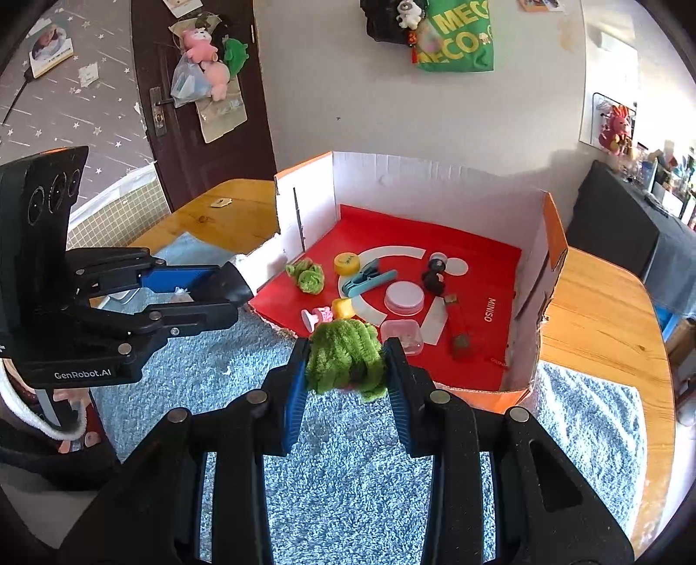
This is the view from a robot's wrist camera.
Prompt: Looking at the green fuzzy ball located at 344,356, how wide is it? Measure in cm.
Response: 3.0 cm

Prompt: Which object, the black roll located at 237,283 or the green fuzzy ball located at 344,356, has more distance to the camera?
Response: The black roll

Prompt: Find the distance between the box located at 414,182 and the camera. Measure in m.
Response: 0.304 m

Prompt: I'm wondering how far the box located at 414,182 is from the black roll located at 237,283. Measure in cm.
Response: 24.5 cm

